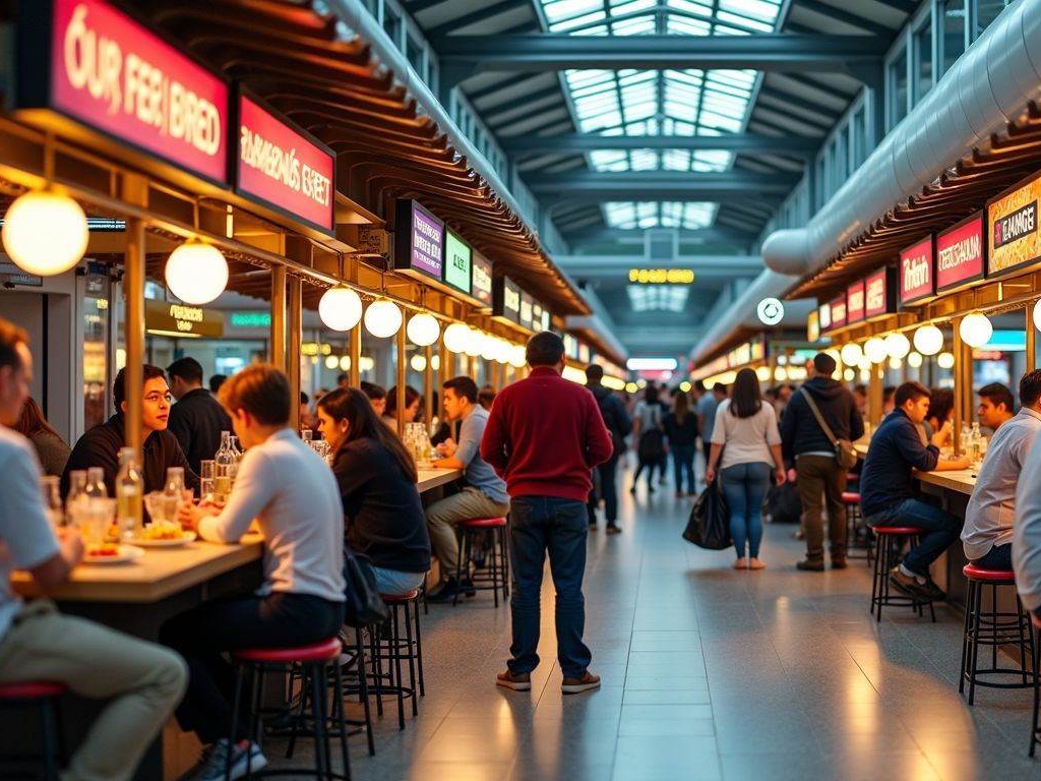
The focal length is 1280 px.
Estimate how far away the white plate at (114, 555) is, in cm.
396.7
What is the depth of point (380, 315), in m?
8.375
